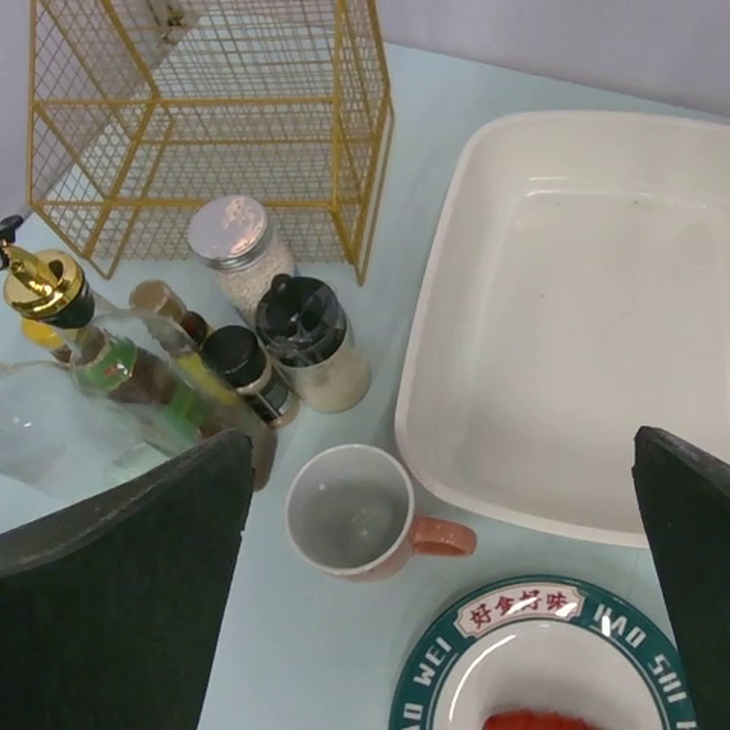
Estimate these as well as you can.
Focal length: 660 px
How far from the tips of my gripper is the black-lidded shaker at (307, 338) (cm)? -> Around 31.5 cm
